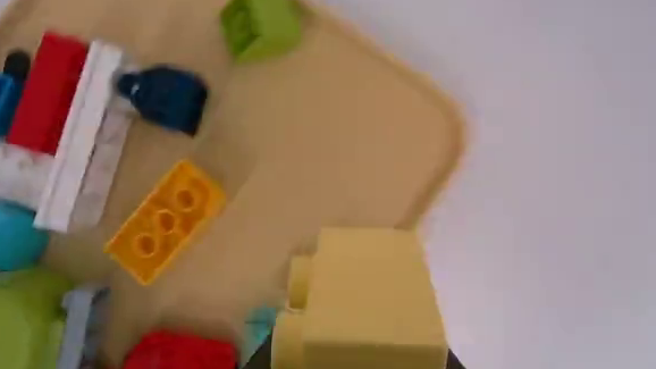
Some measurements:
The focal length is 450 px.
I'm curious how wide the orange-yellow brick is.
1.3 inches
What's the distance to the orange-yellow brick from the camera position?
9.3 inches
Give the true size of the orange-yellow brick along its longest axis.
2.6 inches
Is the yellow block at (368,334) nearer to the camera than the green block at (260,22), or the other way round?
the yellow block
